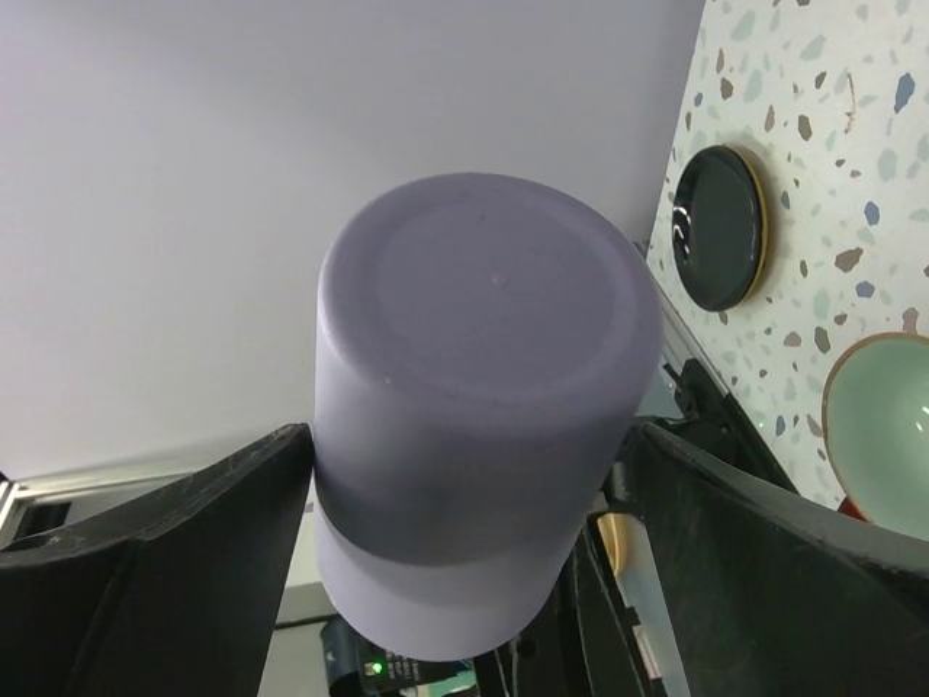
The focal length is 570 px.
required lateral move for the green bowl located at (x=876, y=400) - Right.
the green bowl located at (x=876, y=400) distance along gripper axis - 11.7 centimetres.
